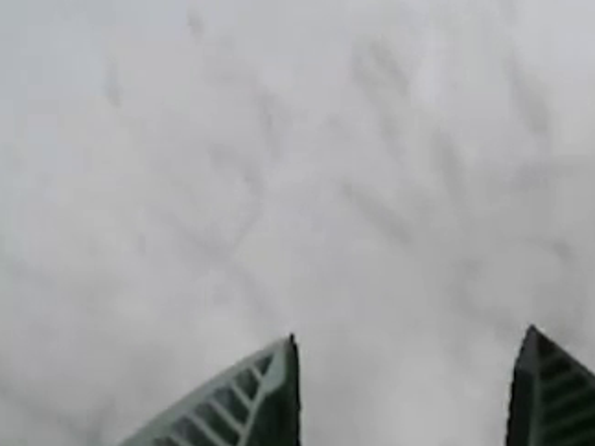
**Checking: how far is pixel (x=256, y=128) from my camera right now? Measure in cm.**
Maybe 18.0 cm.

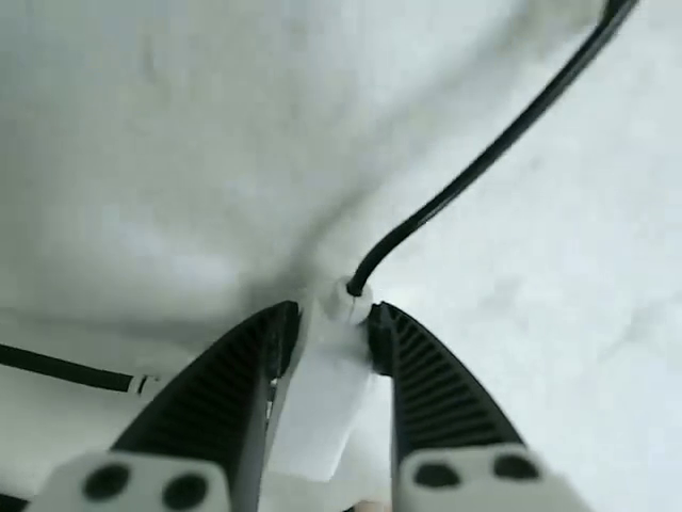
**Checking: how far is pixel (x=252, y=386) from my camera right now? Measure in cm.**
Maybe 9.8 cm.

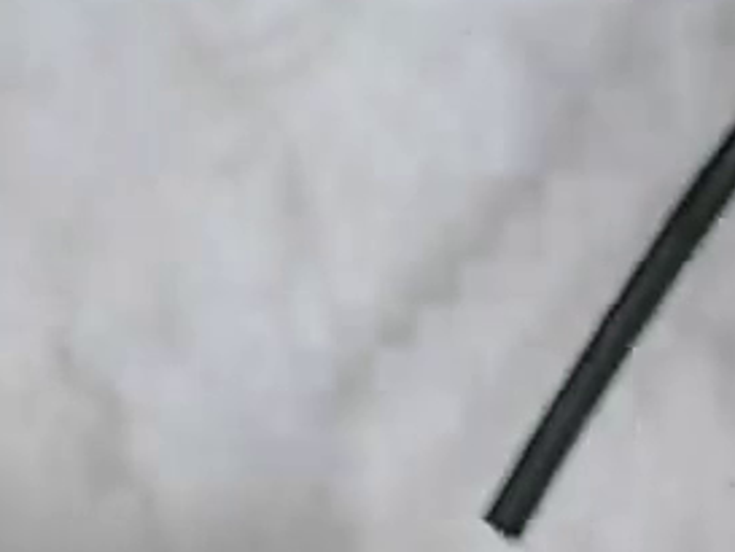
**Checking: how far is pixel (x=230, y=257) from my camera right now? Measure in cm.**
Maybe 14.1 cm.

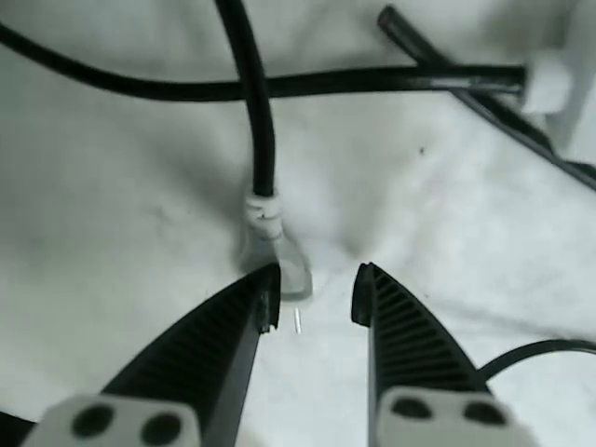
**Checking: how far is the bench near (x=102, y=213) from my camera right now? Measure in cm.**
Maybe 12.2 cm.

